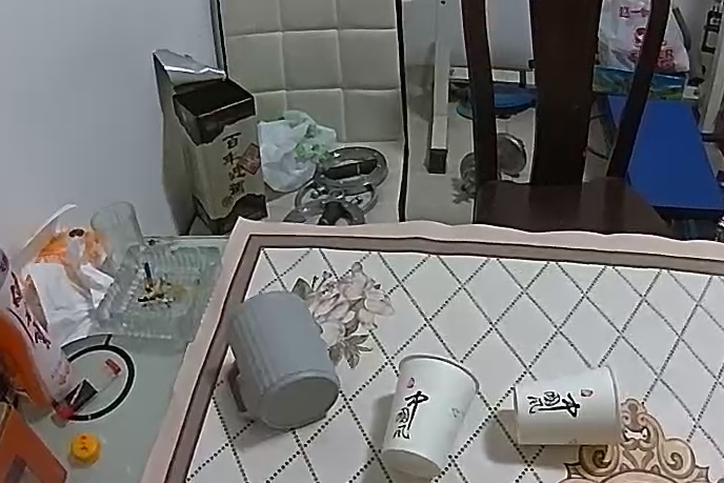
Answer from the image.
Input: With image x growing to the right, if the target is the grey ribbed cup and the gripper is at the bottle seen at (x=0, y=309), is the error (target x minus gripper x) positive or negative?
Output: positive
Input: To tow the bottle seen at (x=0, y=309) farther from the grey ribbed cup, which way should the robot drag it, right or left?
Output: left
